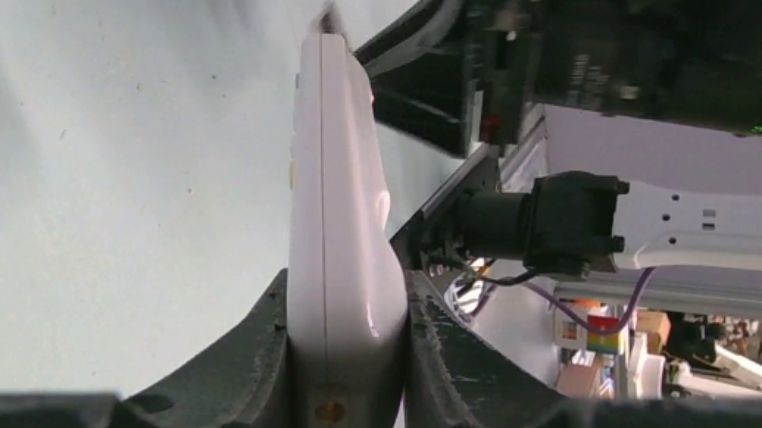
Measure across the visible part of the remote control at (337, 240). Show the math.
Physical size ≈ 1.9 cm
Edges: (290, 240), (387, 240)
Apparent size = 387 − 290 = 97 px
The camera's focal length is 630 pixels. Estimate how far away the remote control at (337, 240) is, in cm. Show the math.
Depth = focal length × physical size / apparent size = 630 × 1.9 / 97 = 12.3 cm
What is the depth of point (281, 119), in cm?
37.9
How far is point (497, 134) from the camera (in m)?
0.293
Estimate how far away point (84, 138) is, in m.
0.267
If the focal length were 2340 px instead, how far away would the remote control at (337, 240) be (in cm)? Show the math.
Depth = focal length × physical size / apparent size = 2340 × 1.9 / 97 = 45.8 cm
